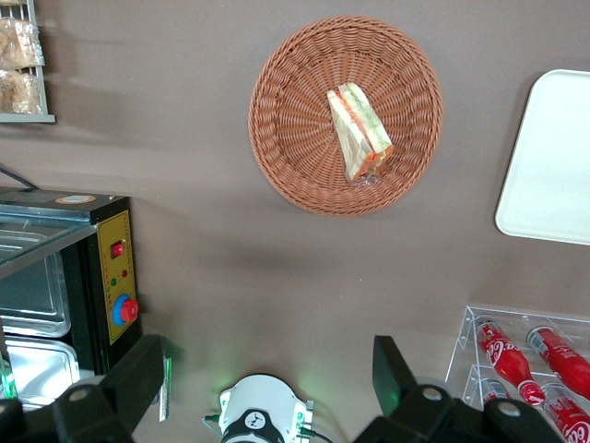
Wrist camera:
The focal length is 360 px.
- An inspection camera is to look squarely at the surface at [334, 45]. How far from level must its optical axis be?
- 34°.
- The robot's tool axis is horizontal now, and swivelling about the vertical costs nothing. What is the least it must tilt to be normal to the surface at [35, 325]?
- 75°.
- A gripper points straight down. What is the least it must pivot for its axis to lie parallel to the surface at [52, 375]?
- 88°.
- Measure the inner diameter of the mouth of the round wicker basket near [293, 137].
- 10.9 in.
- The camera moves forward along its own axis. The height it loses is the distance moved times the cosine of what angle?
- 16°.
